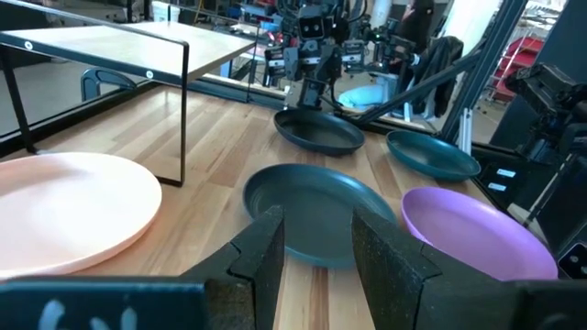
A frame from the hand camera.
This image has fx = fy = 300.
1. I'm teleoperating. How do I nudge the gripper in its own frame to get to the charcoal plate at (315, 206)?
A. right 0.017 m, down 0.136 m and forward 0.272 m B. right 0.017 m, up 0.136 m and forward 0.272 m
A
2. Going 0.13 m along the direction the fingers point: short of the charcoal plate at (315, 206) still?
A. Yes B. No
A
